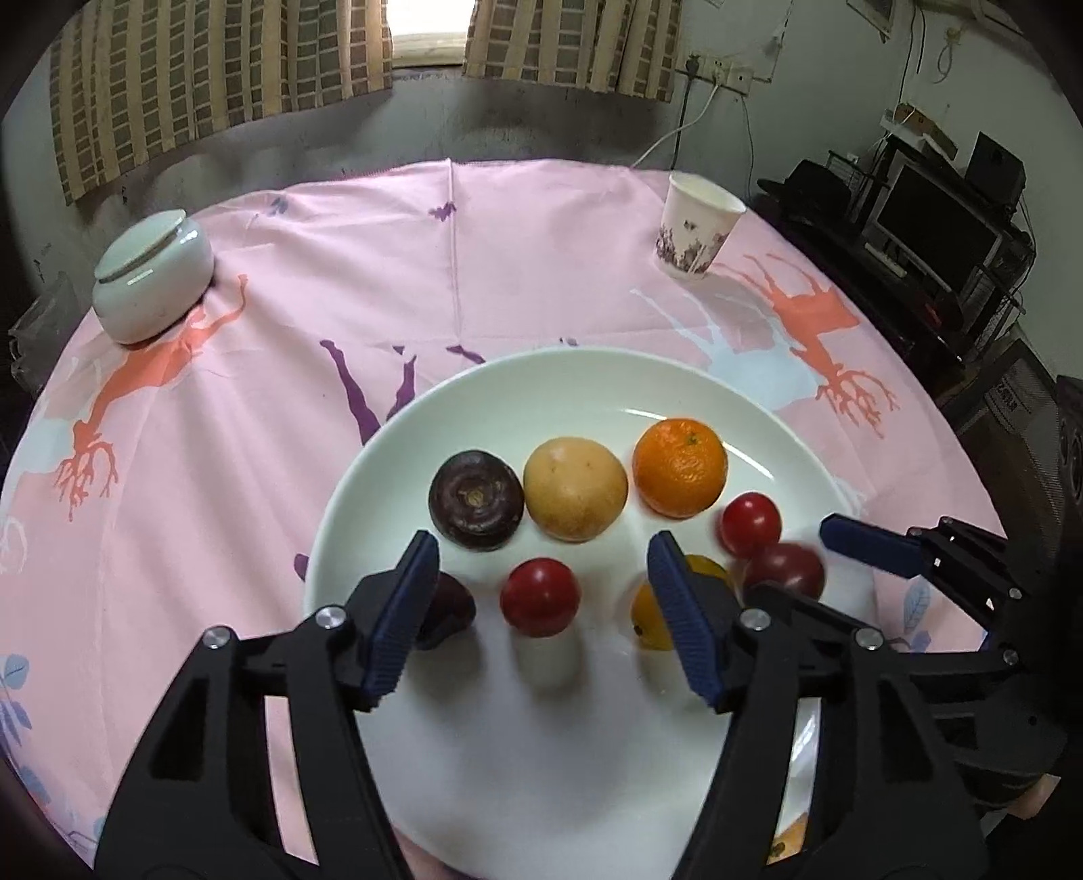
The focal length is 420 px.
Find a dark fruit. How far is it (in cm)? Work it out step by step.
Pixel: (476, 499)
Edges: (432, 478), (519, 522)
Span in pixels = √((519 - 432)² + (522 - 478)²) = 97 px
Actual span ≈ 4.1 cm
Depth = focal length × actual span / span in pixels = 420 × 4.1 / 97 = 17.8 cm
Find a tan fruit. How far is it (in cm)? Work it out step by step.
Pixel: (576, 489)
Edges: (534, 449), (610, 525)
Span in pixels = √((610 - 534)² + (525 - 449)²) = 107 px
Actual span ≈ 4.6 cm
Depth = focal length × actual span / span in pixels = 420 × 4.6 / 107 = 18.1 cm
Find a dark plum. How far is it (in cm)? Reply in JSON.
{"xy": [444, 610], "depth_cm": 13.8}
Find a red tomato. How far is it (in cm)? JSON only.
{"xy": [541, 596], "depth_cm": 14.0}
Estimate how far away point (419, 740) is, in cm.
12.0
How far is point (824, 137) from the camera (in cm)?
83.2
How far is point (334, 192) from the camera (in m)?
0.391
